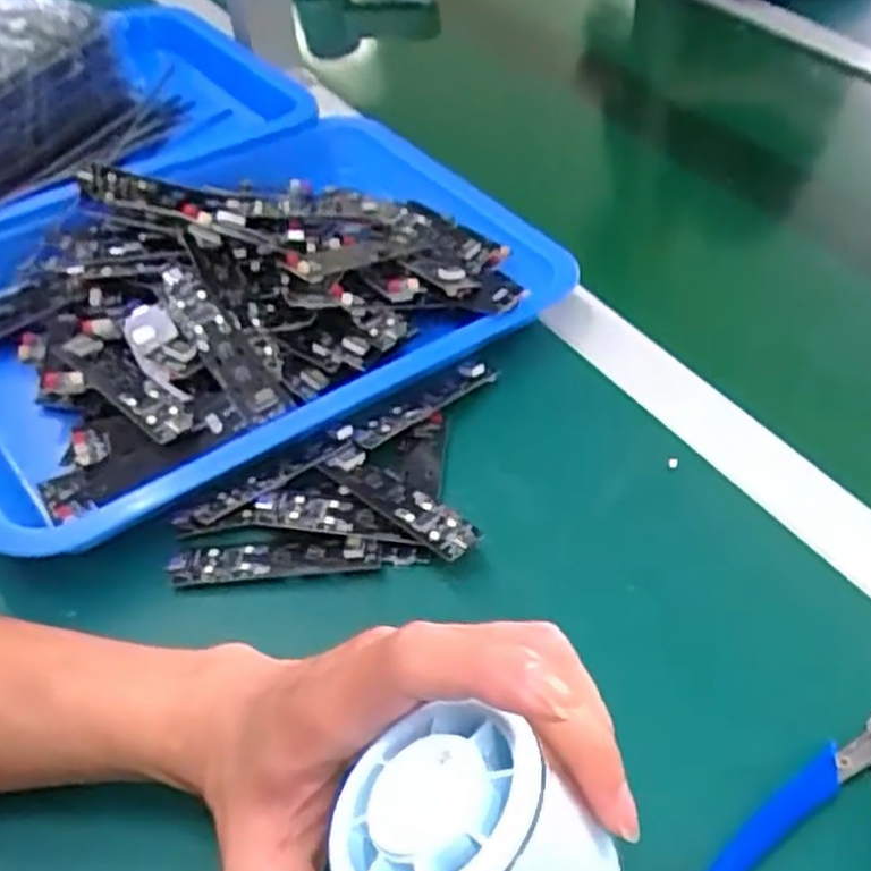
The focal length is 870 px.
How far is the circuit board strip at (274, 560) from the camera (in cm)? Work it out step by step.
Edges: (166, 569), (381, 549)
True span: about 9.8 cm
Span in the image = sqrt((381 - 166)^2 + (569 - 549)^2) = 216 px
Distance from the camera = focal length * true span / span in the image = 870 * 9.8 / 216 = 39.5 cm
